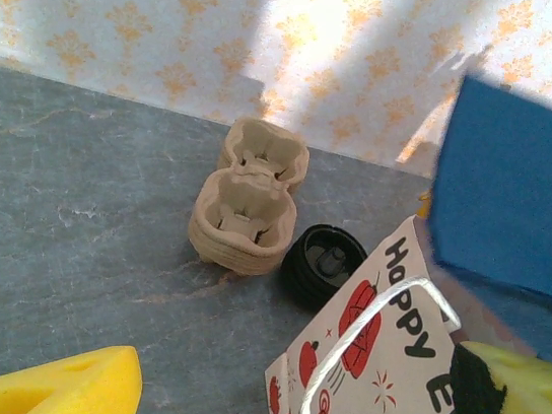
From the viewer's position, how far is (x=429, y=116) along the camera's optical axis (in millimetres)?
684

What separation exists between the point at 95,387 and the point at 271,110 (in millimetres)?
608

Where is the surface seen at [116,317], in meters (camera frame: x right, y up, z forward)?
(-0.153, -0.106, 0.384)

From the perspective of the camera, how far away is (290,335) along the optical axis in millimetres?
437

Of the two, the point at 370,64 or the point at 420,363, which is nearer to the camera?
the point at 420,363

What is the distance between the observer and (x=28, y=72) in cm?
55.2

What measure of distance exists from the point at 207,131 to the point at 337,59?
0.221m

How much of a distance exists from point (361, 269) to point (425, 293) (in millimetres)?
62

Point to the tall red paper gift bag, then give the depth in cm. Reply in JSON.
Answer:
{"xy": [365, 378], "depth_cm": 21.8}

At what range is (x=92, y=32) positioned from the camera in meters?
0.542

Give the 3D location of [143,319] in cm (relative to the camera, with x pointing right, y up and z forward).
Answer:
(-13.0, -11.0, 39.1)

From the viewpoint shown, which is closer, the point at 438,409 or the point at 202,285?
the point at 438,409

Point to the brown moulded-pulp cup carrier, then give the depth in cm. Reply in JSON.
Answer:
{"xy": [245, 203], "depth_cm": 46.5}

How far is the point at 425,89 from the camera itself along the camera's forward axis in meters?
0.645

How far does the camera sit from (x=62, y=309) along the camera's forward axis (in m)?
0.371

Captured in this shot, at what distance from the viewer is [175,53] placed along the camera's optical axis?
57.1cm

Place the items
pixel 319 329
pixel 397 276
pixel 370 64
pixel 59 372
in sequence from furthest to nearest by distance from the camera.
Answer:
1. pixel 370 64
2. pixel 319 329
3. pixel 397 276
4. pixel 59 372

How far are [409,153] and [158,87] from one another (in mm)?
455

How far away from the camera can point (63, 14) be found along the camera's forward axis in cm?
52.2
